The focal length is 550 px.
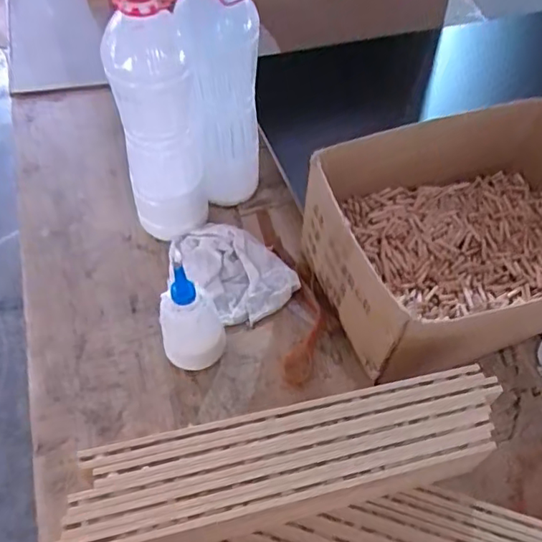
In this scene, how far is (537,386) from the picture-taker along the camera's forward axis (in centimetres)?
60.7

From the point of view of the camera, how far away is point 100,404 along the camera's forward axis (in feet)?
1.936

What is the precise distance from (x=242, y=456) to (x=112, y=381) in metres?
0.242

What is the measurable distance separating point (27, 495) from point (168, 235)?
94.6 cm

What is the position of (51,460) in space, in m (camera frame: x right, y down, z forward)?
(-0.223, 0.193, 0.550)

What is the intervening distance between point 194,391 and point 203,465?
183 mm

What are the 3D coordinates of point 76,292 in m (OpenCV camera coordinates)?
(-0.235, 0.028, 0.674)

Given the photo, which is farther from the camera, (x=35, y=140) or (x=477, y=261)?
(x=35, y=140)

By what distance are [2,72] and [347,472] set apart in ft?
7.706

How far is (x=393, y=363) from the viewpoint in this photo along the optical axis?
1.777 ft

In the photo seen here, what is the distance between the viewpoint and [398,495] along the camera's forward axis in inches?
18.27

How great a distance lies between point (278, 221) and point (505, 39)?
136.1cm

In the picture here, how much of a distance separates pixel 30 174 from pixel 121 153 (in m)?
0.132

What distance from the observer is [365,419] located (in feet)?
1.462

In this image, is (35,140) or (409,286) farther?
(35,140)

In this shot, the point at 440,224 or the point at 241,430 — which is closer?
the point at 241,430

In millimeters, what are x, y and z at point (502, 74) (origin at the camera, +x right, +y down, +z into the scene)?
(769, -649, 1845)

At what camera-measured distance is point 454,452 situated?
16.82 inches

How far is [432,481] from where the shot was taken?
471 mm

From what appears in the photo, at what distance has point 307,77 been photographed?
35.69 inches

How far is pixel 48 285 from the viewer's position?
679 mm

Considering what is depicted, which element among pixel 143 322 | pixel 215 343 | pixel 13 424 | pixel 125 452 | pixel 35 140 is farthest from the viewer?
pixel 13 424

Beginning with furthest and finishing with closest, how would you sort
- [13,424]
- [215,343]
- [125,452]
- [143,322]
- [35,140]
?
1. [13,424]
2. [35,140]
3. [143,322]
4. [215,343]
5. [125,452]
